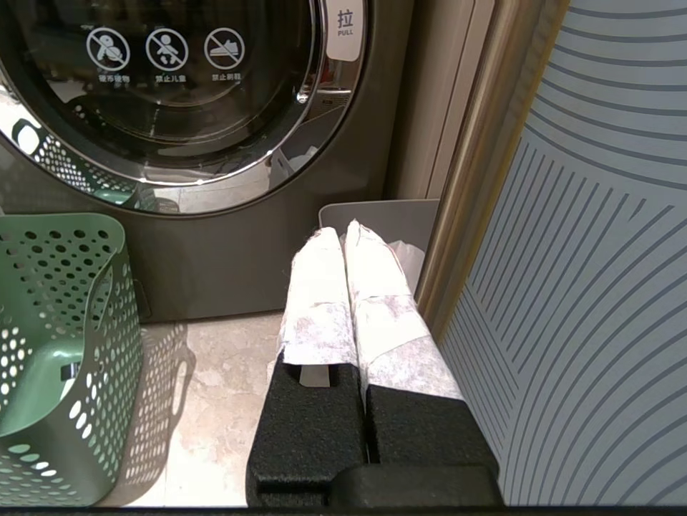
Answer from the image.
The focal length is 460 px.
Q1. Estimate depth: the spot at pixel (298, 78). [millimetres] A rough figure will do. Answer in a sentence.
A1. The camera sees the spot at pixel (298, 78) at a depth of 655mm.

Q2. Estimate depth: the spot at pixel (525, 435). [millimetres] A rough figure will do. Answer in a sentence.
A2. The camera sees the spot at pixel (525, 435) at a depth of 424mm.

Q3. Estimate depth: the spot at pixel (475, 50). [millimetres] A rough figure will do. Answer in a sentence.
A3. The camera sees the spot at pixel (475, 50) at a depth of 645mm.

